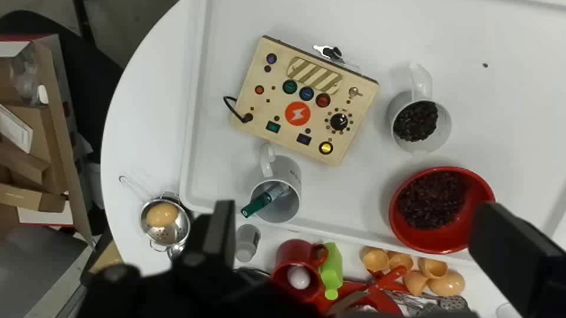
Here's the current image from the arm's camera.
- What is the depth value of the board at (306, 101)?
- I'd say 0.675 m.
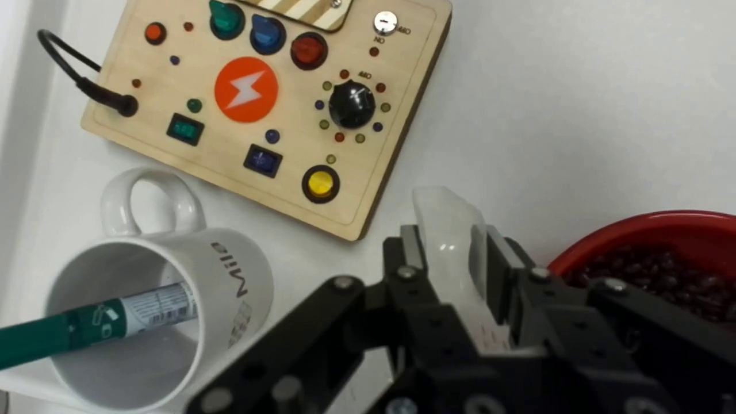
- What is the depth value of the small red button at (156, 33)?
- I'd say 0.261 m.
